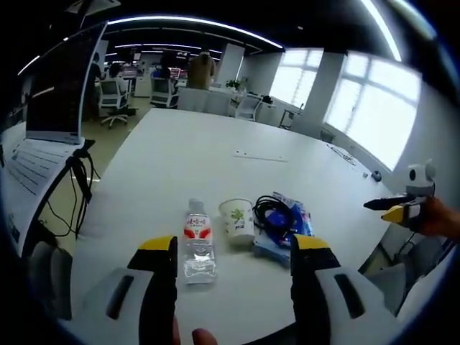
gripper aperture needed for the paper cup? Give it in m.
Side to side, the width of the paper cup is about 0.055 m.
